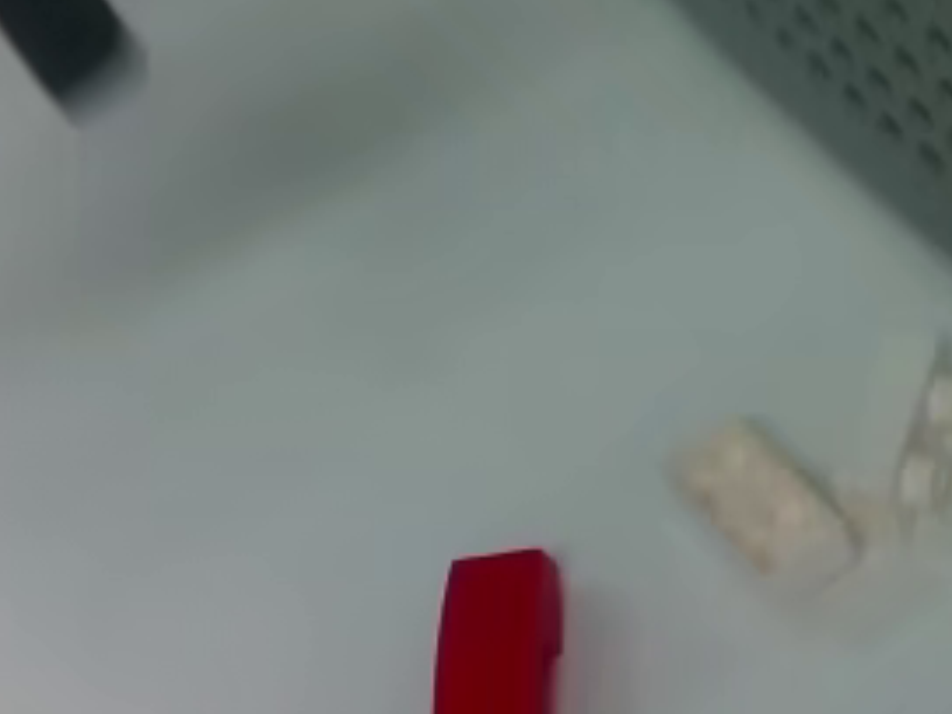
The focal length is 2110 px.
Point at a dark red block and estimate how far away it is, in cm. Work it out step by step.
Location: (498, 698)
Endpoints: (436, 694), (555, 701)
Apparent size = sqrt((555 - 436)^2 + (701 - 694)^2) = 119 px
True size: about 1.8 cm
Depth = focal length * true size / apparent size = 2110 * 1.8 / 119 = 31.9 cm
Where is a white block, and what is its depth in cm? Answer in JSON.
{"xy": [764, 502], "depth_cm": 33.3}
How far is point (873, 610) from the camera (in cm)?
32.1
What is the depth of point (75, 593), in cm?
37.5
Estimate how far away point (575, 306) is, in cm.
38.1
